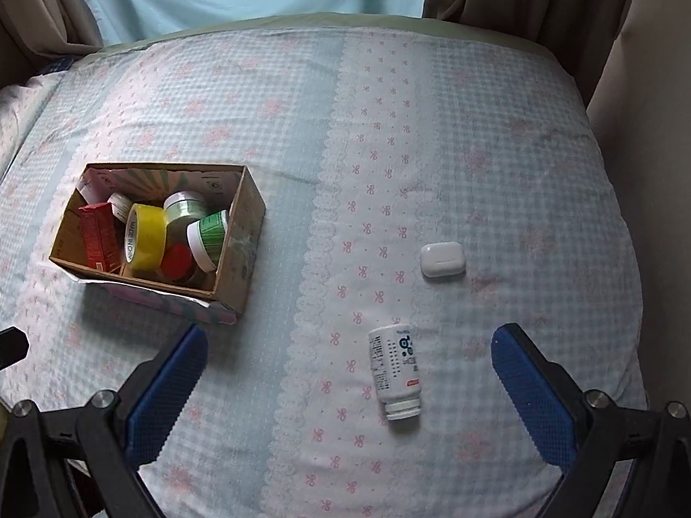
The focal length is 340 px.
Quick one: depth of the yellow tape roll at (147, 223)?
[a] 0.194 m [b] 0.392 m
b
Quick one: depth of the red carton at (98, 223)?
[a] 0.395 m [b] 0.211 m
a
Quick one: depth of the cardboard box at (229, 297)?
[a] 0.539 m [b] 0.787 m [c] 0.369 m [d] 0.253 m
c
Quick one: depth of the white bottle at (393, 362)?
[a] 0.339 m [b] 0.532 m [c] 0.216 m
a
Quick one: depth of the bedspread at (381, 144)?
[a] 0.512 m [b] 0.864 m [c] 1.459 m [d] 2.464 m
a
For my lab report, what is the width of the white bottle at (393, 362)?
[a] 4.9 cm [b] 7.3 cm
a
